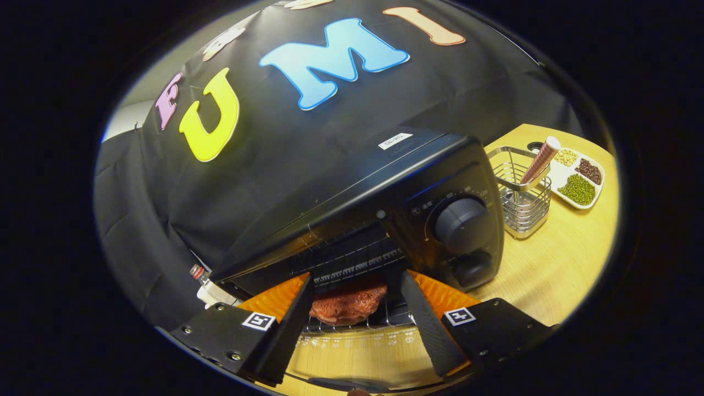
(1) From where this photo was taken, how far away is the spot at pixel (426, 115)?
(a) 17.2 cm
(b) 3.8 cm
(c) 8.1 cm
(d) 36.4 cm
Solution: d
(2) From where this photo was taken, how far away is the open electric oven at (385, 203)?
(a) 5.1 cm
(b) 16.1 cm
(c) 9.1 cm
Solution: c
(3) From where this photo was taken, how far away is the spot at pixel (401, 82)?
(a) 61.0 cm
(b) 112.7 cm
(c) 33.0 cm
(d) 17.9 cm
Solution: c
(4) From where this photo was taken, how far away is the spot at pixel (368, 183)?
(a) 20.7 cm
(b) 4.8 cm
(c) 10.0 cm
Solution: c
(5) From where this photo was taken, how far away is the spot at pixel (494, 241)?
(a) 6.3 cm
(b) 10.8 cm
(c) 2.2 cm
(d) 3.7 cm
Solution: b
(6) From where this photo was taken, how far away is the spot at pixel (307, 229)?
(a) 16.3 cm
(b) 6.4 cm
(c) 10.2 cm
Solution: c
